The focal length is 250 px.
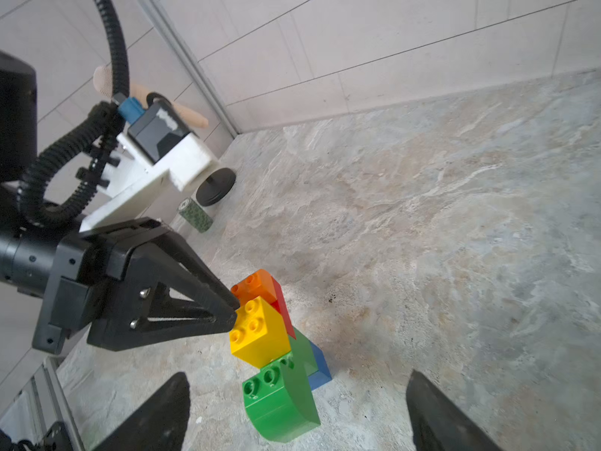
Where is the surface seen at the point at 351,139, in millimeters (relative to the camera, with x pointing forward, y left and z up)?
(523, -101, 159)

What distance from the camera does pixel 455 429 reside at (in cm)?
6.5

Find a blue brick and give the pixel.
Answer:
(323, 370)

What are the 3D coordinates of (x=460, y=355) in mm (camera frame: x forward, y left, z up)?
(235, -149, -114)

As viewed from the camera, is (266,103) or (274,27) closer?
(274,27)

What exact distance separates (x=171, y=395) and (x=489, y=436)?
0.248 metres

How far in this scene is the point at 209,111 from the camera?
81.5 cm

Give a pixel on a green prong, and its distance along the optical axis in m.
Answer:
[279,402], 0.155 m

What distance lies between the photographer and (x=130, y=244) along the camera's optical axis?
15.5 cm

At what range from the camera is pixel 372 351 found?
269 millimetres

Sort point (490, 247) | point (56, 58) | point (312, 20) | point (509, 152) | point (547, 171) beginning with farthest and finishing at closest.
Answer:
point (56, 58), point (312, 20), point (509, 152), point (547, 171), point (490, 247)

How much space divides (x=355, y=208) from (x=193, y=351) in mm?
330

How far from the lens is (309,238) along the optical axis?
41.3cm

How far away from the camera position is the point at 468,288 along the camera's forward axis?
0.267 m

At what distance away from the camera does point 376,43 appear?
483 mm

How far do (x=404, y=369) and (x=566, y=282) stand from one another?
16.3 cm

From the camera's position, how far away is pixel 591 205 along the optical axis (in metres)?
0.264

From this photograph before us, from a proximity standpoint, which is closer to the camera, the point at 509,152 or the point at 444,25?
the point at 509,152

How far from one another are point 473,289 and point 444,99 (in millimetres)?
347
